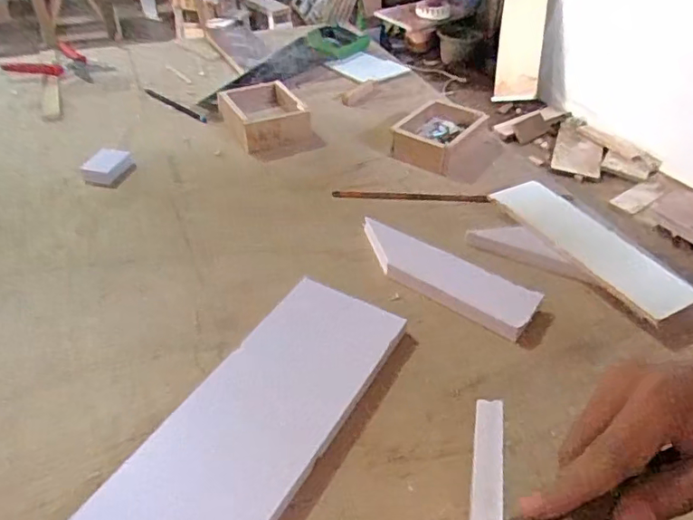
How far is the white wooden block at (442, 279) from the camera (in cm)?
58.1
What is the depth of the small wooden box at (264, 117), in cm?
84.6
